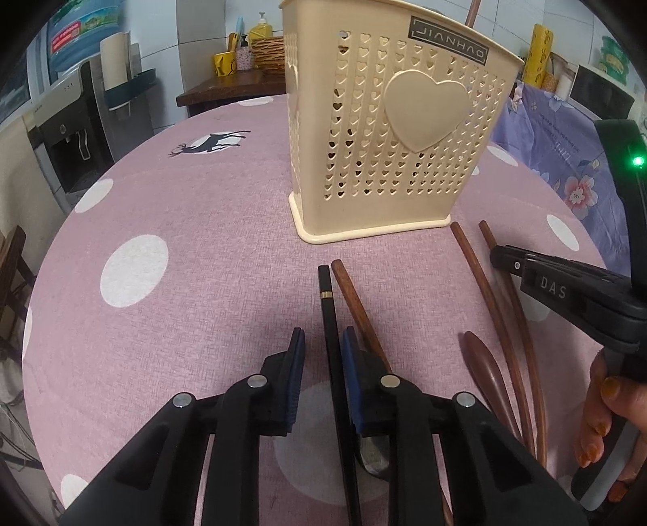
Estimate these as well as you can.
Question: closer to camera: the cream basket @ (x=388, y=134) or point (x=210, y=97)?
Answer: The cream basket @ (x=388, y=134)

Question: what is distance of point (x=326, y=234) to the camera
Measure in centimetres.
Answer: 17.3 cm

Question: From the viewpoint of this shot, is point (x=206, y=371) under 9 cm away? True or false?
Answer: False

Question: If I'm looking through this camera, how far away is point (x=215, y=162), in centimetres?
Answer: 24.2 cm

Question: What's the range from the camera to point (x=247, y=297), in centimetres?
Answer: 14.7 cm

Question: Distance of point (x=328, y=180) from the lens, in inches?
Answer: 5.4 in

